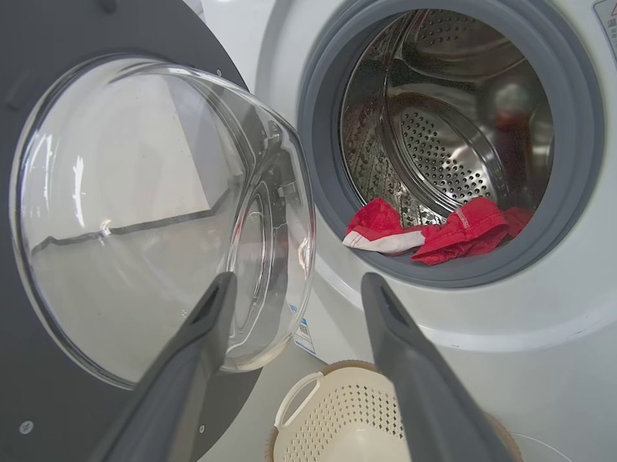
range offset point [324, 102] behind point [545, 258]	117 mm.
